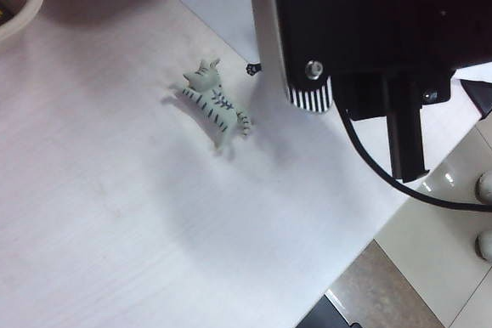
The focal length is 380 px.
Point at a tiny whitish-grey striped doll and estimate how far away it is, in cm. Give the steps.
Pixel: (204, 89)
Endpoints: (197, 70), (231, 132)
Apparent size = sqrt((231 - 197)**2 + (132 - 70)**2) = 71 px
True size ~ 4.6 cm
Distance = focal length * true size / apparent size = 380 * 4.6 / 71 = 24.6 cm
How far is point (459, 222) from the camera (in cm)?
129.9
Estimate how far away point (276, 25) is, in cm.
15.4
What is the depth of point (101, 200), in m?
0.234
